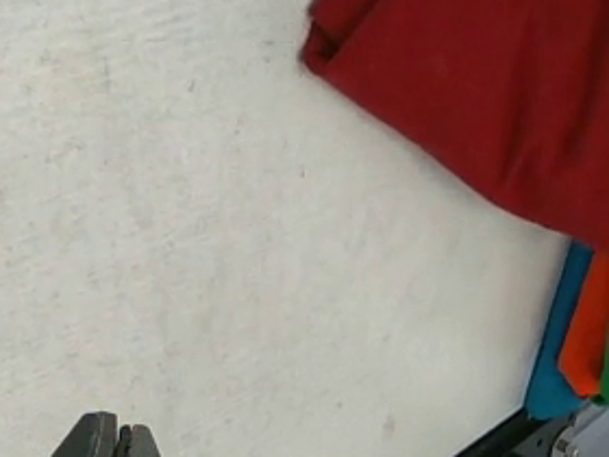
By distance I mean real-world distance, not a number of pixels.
The direct distance between the spot at pixel x=455, y=14 and the spot at pixel x=125, y=133 works out to 14 centimetres.
Of the spot at pixel x=277, y=207 and the spot at pixel x=570, y=214, the one farther from the camera is the spot at pixel x=570, y=214.
Relative to the spot at pixel x=125, y=133, the spot at pixel x=329, y=353 is further back by 13 centimetres.
Relative to the camera, the spot at pixel x=401, y=25 sits at a depth of 34 centimetres.
Looking through the camera, the spot at pixel x=346, y=294 is about 40 centimetres away.
The distance between the lens and the spot at pixel x=455, y=14 is 35 centimetres.
A straight line from the spot at pixel x=346, y=294 to the spot at pixel x=329, y=353 would be 3 centimetres long.
